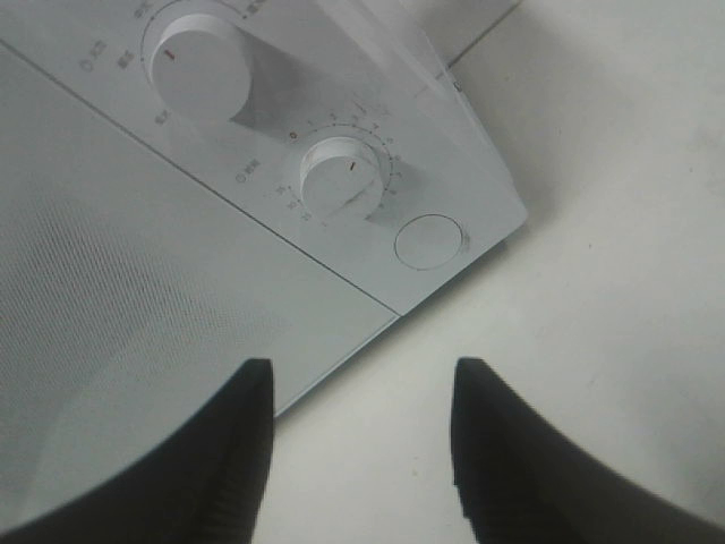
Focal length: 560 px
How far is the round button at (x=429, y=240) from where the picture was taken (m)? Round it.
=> 0.29 m.
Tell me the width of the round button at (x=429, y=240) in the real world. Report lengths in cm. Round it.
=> 4 cm.
